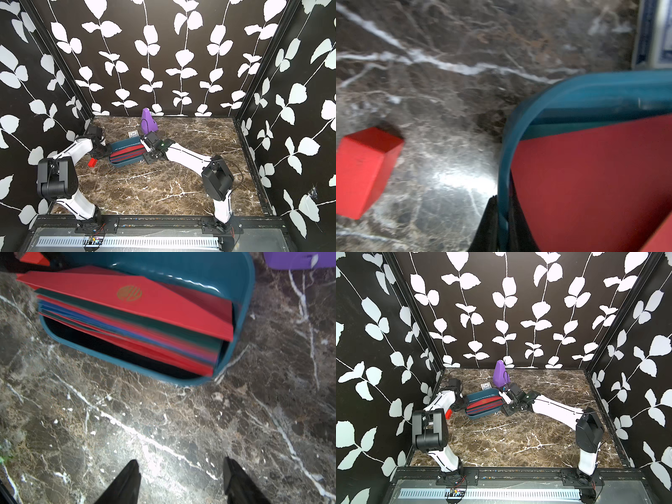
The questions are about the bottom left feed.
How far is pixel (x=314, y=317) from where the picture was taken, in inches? 7.5
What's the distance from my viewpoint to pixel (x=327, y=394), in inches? 7.0
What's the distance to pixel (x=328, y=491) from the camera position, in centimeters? 16.4
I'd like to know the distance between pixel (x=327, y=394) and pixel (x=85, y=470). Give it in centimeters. 36.6
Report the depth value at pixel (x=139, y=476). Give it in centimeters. 9.3
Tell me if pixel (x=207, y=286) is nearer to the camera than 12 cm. nope
